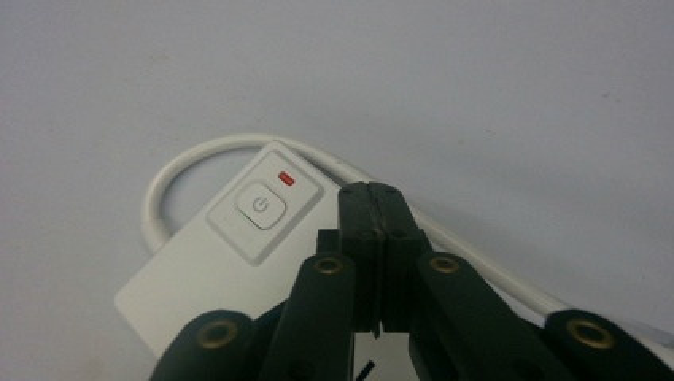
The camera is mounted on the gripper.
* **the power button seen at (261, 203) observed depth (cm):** 12.8
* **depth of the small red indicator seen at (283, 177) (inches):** 5.2
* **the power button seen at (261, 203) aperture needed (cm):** 1.3
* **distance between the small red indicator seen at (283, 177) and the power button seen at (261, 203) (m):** 0.013
